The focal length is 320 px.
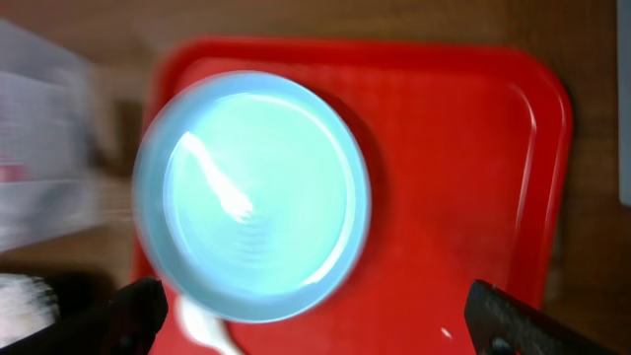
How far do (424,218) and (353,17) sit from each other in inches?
6.69

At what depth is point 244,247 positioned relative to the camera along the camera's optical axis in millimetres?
273

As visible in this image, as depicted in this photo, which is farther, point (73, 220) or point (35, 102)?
point (73, 220)

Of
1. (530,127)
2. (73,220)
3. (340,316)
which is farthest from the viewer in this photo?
(73,220)

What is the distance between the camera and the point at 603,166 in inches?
8.38

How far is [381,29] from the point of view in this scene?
25.3 cm

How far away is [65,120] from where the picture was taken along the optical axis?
0.842ft

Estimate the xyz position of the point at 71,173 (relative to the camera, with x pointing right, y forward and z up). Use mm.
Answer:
(-200, 262, 3)

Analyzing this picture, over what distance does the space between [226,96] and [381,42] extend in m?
0.134

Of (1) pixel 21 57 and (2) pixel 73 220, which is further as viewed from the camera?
(2) pixel 73 220

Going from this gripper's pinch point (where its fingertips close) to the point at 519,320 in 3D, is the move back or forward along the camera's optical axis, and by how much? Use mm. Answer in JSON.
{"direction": "back", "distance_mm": 24}

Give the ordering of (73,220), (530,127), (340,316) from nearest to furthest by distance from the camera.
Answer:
1. (530,127)
2. (340,316)
3. (73,220)

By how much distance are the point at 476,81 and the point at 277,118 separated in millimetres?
154

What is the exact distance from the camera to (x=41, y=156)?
235 mm

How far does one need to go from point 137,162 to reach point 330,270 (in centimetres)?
21.2

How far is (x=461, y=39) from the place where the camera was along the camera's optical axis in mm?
237

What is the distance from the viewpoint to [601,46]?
0.704 ft

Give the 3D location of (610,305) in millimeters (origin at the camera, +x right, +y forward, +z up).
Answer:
(198, 210, -85)

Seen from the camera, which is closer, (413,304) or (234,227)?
(413,304)

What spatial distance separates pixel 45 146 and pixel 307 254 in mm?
216

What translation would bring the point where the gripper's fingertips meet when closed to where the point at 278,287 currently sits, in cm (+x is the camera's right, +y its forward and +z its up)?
(-2.8, 16.6, -5.6)

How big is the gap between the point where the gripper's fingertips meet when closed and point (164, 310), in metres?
0.045

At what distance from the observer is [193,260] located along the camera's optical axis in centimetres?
27.9

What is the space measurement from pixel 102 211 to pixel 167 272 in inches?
4.45

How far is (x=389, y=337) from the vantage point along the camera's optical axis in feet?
0.802

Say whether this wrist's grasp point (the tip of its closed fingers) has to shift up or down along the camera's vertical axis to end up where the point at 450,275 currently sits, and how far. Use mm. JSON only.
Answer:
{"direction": "down", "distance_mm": 38}

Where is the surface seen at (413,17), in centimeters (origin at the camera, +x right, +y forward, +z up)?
(7.8, 24.7, 12.4)
